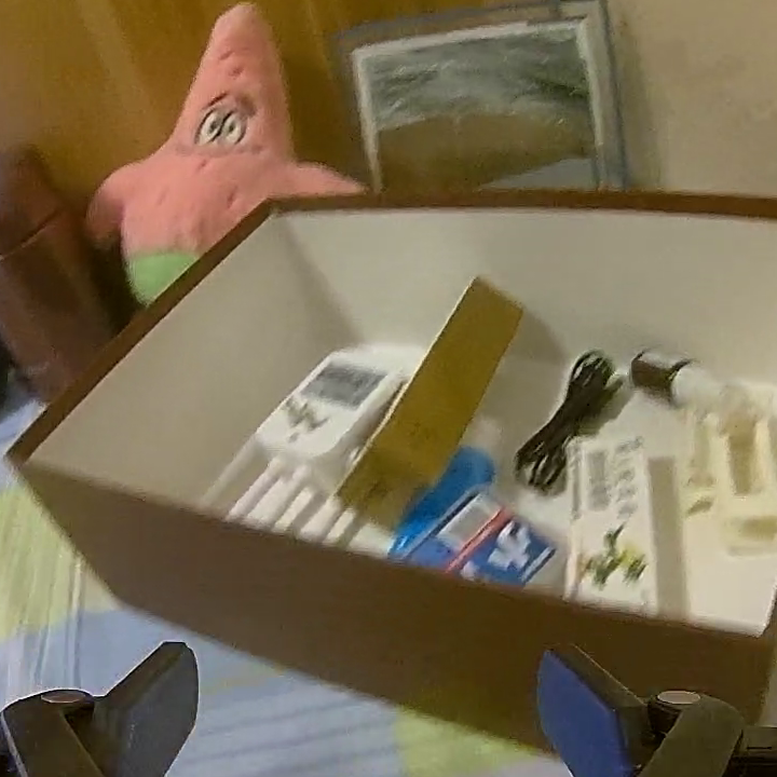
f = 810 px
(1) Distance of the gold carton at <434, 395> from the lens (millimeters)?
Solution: 395 mm
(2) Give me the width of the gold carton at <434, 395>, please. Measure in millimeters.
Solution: 36 mm
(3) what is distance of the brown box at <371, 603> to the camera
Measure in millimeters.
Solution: 274 mm
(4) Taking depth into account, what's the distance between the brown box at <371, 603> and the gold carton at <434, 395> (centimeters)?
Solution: 14.9 cm
